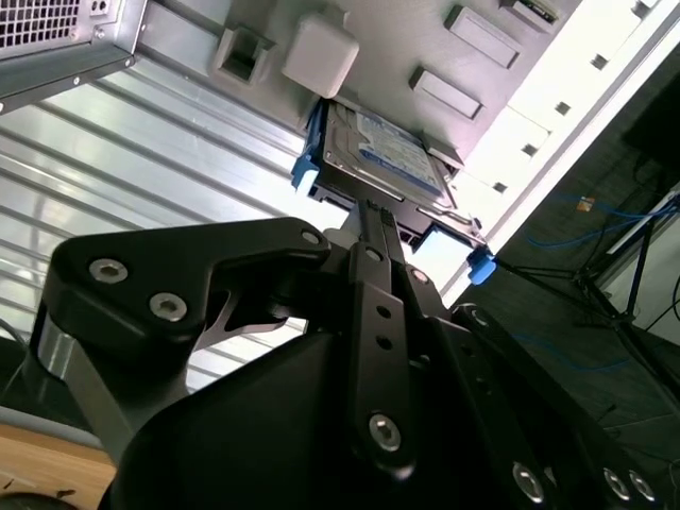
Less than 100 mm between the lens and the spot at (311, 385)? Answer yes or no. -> yes
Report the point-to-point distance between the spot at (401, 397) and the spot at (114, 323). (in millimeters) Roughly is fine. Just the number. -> 50
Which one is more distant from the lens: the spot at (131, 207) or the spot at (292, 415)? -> spot at (131, 207)
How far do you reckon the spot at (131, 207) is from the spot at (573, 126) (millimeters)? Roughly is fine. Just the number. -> 396
